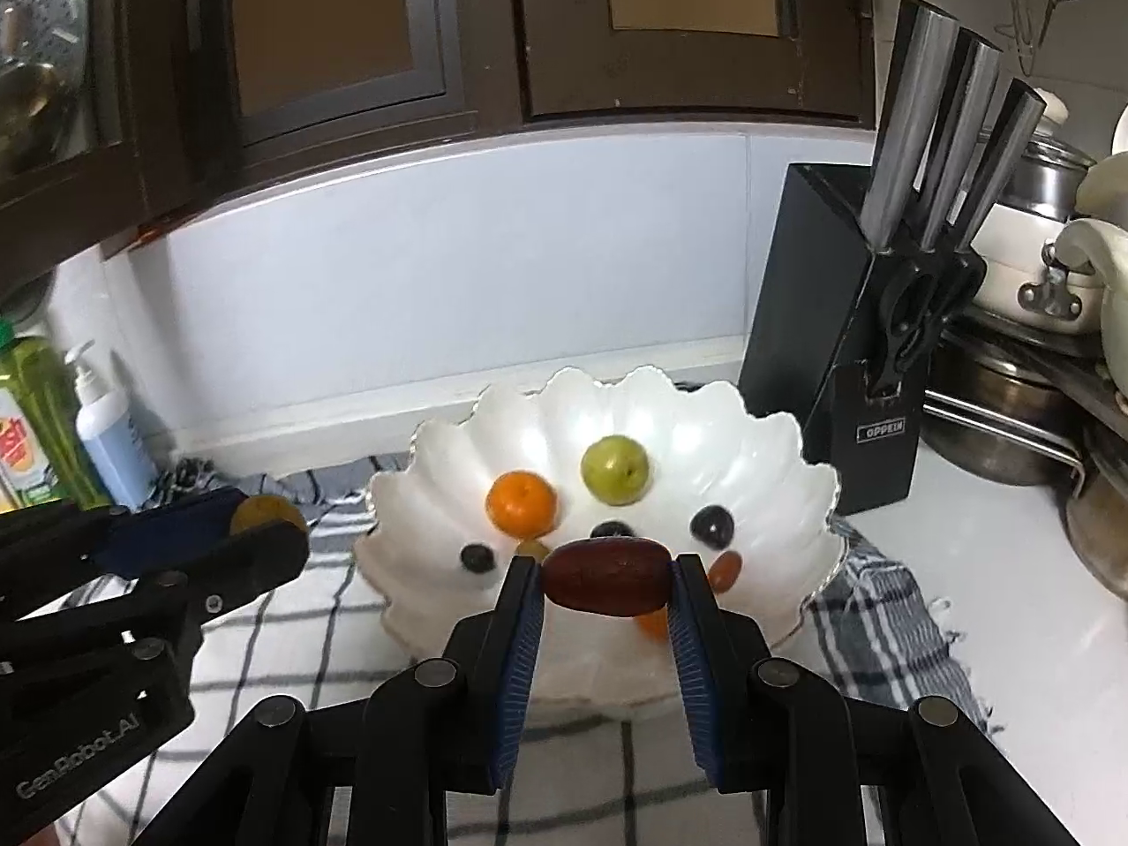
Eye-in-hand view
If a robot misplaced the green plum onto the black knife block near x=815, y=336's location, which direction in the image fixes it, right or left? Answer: left
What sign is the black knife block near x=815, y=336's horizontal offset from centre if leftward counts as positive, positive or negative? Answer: negative
